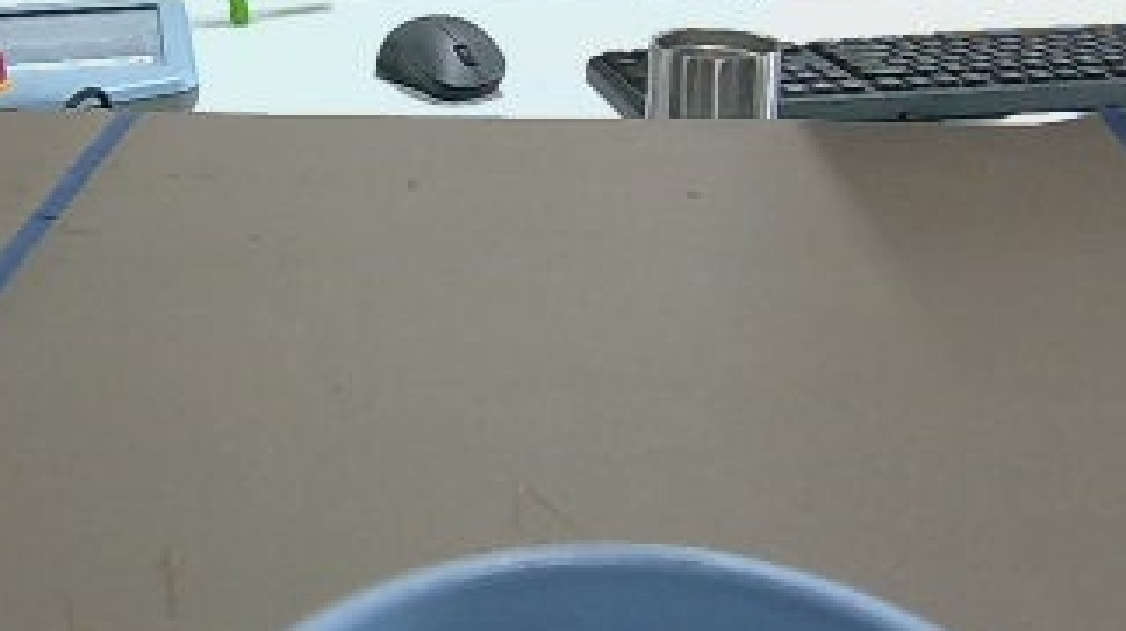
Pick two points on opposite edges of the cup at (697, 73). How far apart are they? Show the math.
True span ≈ 5.5 cm
Edges: (650, 73), (779, 73)
Apparent span = 779 − 650 = 129 px
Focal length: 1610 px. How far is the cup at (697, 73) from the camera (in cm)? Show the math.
Depth = focal length × true span ÷ apparent span = 1610 × 5.5 ÷ 129 = 68.6 cm
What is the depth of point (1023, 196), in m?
0.574
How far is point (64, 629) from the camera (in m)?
0.330
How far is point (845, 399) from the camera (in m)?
0.428
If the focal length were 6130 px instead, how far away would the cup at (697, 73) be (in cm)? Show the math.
Depth = focal length × true span ÷ apparent span = 6130 × 5.5 ÷ 129 = 261.4 cm
